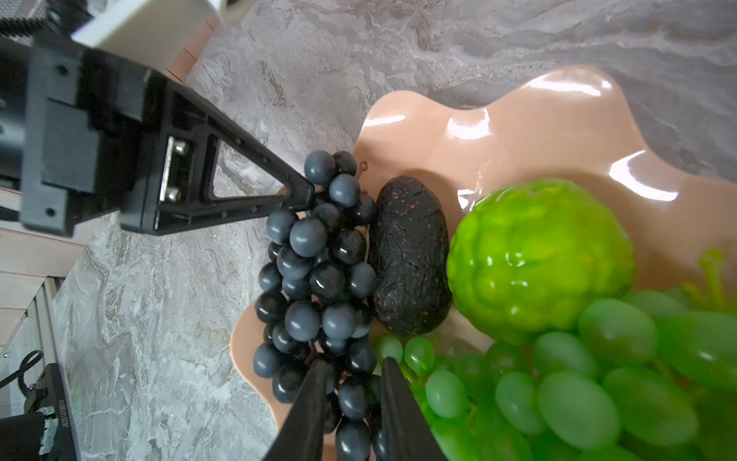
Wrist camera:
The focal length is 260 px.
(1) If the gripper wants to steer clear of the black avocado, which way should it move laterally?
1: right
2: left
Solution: 2
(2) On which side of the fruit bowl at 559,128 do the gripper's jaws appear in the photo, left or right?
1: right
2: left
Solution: 2
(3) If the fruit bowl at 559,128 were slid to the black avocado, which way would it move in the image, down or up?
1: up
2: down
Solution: 2
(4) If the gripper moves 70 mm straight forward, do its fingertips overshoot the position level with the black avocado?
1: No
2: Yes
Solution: 2
